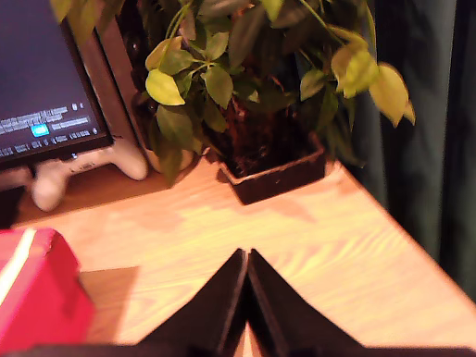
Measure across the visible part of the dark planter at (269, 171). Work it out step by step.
Physical span ≈ 11.8 cm
Opposite edges: (231, 183), (324, 155)
Span in the image = √((324 − 231)² + (183 − 155)²) = 97 px
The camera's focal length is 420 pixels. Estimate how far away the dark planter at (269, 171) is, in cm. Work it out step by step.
Depth = focal length × physical span ÷ span in the image = 420 × 11.8 ÷ 97 = 51.1 cm
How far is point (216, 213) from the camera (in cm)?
51.6
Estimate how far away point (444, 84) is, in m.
0.622
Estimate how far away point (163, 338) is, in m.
0.080
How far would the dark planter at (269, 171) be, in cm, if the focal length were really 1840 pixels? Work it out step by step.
Depth = focal length × physical span ÷ span in the image = 1840 × 11.8 ÷ 97 = 223.8 cm
